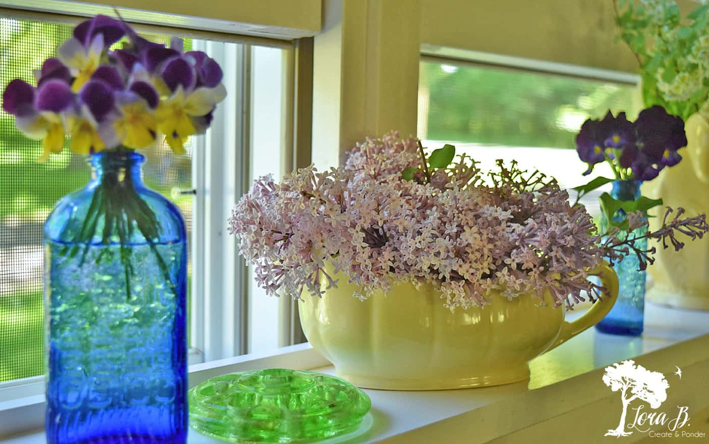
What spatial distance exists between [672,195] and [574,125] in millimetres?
267

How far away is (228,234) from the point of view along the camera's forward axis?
1030 mm

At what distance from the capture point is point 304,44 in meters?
0.93

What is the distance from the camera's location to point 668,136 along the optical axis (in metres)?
1.07

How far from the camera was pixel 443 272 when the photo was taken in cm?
67

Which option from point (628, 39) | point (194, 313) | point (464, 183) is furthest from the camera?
point (628, 39)

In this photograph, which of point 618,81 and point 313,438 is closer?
point 313,438

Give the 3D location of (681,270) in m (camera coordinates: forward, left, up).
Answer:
(1.33, -0.61, -0.09)

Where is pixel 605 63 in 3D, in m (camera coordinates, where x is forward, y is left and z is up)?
(1.32, -0.47, 0.29)

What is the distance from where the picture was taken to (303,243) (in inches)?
26.3

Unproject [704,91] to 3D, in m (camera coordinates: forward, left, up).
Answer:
(1.30, -0.64, 0.24)

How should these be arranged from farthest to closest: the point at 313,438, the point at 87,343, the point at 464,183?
the point at 464,183, the point at 313,438, the point at 87,343

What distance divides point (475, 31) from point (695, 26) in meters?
0.46

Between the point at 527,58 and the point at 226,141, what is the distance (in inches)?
20.3

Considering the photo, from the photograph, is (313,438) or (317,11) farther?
(317,11)

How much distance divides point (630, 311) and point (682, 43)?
0.55 m

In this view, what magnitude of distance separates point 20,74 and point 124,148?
1.12ft

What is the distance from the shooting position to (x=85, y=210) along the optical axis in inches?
20.5

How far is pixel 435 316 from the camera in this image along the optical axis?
0.72 m

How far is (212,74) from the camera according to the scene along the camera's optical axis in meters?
0.52

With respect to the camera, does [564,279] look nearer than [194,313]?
Yes

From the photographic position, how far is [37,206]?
0.82m

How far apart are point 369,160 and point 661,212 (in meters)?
0.80
